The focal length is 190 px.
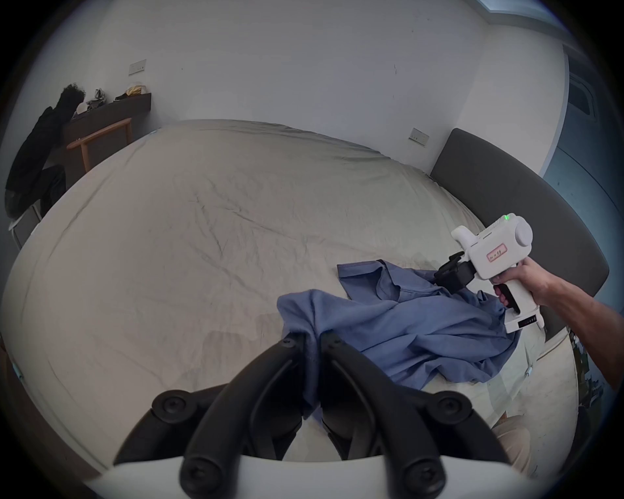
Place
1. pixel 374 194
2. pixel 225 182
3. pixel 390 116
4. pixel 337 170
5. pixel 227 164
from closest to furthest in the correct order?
pixel 225 182, pixel 227 164, pixel 374 194, pixel 337 170, pixel 390 116

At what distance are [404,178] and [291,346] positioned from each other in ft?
3.27

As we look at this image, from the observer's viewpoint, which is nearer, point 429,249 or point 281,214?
point 281,214

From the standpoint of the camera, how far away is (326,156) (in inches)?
28.47

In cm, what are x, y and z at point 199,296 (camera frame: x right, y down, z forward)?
(-14.0, 5.8, 20.1)

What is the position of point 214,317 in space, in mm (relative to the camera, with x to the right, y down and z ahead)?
(-114, 79, 190)

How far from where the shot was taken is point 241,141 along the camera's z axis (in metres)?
0.64

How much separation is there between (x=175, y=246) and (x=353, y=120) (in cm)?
127.0

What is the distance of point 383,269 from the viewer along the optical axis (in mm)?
275

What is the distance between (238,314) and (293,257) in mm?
122

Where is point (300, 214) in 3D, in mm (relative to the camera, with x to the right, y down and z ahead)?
(-24, -71, 373)

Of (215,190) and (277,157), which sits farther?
(277,157)

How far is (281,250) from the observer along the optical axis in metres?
0.29

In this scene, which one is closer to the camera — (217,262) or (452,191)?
(217,262)

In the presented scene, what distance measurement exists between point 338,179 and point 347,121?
2.655 feet

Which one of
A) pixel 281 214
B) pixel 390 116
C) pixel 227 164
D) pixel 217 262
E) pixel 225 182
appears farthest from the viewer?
pixel 390 116

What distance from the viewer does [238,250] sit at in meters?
0.27

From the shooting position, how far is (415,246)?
40.8 cm

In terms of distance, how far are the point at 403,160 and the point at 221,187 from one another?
4.585 feet

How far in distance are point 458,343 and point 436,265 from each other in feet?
0.76

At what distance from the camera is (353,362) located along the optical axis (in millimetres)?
69

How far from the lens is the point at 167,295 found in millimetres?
185

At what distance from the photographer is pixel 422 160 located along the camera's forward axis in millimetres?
1249
